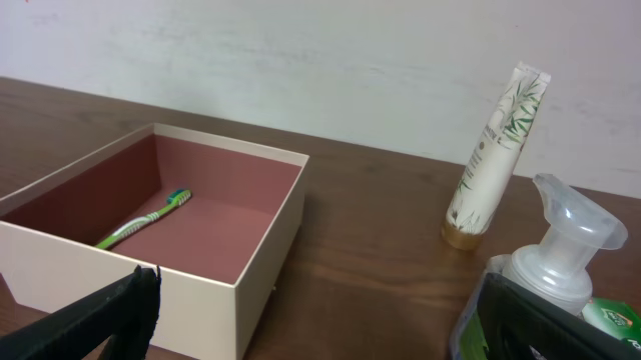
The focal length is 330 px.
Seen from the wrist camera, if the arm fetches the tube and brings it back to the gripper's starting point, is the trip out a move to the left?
No

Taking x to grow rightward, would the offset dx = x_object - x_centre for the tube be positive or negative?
Positive

